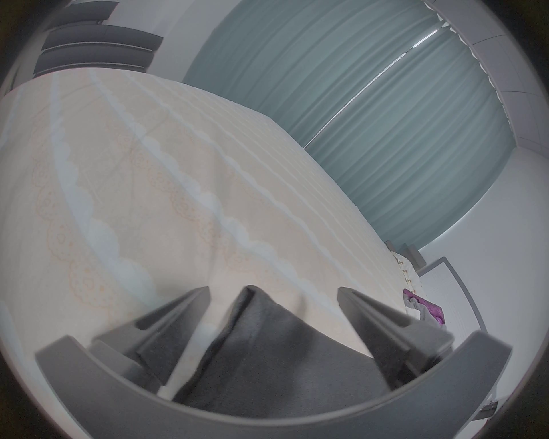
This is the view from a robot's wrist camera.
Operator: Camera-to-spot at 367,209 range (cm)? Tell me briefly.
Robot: Approximately 131.7 cm.
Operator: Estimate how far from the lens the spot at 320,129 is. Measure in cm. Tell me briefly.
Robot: About 112.7 cm.
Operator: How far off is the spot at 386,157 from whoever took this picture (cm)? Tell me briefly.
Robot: 104.9 cm or so.
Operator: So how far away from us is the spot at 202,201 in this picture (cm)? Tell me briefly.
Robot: The camera is 11.4 cm from the spot at 202,201.
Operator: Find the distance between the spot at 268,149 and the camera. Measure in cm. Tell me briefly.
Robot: About 34.9 cm.
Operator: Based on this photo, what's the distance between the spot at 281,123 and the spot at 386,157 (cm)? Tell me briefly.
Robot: Best guess: 97.7 cm.
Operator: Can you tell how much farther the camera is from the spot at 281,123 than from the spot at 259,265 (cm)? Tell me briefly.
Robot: Around 108.1 cm, I think.
